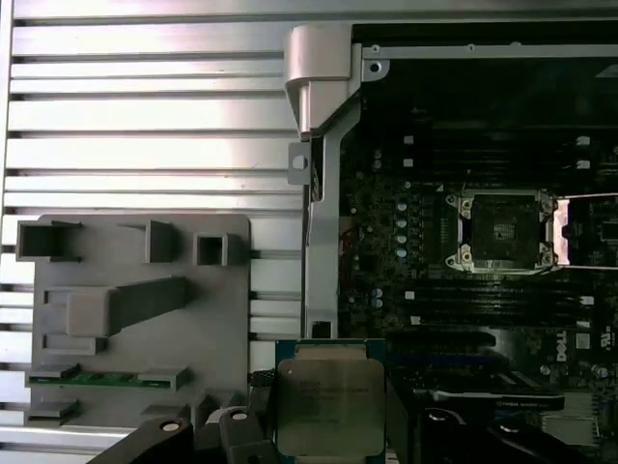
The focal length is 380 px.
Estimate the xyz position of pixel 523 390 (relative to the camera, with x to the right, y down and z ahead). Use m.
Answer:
(0.155, 0.110, 0.271)

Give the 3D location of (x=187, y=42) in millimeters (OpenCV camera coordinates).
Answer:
(-122, -198, 389)

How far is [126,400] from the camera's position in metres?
0.370

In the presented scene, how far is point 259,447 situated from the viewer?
0.091 meters

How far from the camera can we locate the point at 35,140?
0.396m

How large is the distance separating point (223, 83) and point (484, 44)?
262 millimetres

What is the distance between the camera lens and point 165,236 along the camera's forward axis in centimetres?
36.3

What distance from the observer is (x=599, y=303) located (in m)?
0.331

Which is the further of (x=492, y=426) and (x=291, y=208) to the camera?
(x=291, y=208)

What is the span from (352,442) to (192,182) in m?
0.299

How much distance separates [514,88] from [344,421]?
9.14 inches

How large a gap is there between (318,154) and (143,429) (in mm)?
161

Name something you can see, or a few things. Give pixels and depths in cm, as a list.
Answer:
- chip (327, 405): 15.0 cm
- socket (502, 230): 33.7 cm

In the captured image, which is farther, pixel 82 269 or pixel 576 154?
pixel 82 269

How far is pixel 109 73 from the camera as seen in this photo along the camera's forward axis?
39.3 centimetres

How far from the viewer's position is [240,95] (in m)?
0.383

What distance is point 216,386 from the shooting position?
14.41 inches

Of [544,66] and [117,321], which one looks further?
[117,321]
